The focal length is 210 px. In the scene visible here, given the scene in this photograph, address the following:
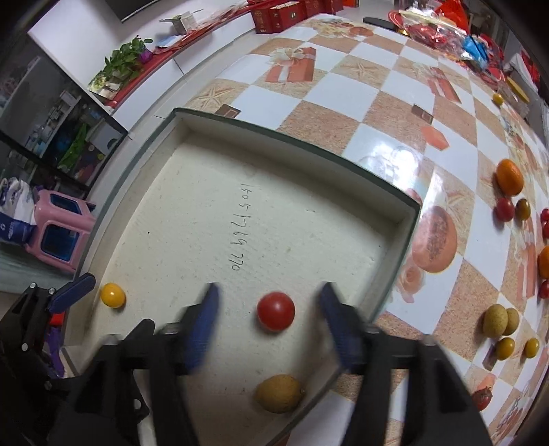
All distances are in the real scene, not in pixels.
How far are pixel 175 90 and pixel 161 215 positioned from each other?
1501mm

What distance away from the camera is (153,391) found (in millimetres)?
44

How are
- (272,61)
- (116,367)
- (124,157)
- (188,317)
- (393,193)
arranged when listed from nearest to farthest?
(116,367) < (188,317) < (393,193) < (272,61) < (124,157)

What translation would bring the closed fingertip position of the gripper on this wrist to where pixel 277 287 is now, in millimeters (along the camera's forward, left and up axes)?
(3, -4, 3)

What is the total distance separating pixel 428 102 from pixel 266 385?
30.4 centimetres

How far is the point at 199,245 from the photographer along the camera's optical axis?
0.15 metres

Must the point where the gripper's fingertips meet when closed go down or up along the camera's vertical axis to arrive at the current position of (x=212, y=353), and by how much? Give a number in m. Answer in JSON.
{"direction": "down", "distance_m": 0.047}

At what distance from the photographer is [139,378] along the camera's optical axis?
128 mm

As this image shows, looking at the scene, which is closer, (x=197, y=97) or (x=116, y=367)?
(x=116, y=367)

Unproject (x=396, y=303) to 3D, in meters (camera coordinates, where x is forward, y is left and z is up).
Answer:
(0.118, -0.085, -0.046)

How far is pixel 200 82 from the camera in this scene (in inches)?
43.72

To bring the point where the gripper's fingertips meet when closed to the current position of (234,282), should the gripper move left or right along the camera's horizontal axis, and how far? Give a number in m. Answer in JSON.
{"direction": "left", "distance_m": 0.025}

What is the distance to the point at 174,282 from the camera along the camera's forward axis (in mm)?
146

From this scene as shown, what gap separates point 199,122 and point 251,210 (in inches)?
3.68

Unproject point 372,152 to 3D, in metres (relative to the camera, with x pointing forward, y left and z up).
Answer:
(0.149, -0.084, 0.067)

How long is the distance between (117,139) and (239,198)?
1412mm

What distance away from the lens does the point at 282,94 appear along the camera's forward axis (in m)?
0.18

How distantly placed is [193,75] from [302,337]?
1706mm

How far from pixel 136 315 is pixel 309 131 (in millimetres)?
218

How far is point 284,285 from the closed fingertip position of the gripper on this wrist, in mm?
9

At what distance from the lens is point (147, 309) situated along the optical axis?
145 millimetres

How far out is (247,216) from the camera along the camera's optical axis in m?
0.15

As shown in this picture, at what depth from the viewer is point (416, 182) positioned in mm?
135

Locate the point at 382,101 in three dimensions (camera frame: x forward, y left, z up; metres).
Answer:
(0.161, -0.115, 0.135)

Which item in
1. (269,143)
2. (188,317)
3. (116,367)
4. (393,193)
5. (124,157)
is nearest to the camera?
(116,367)

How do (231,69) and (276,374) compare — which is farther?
(231,69)
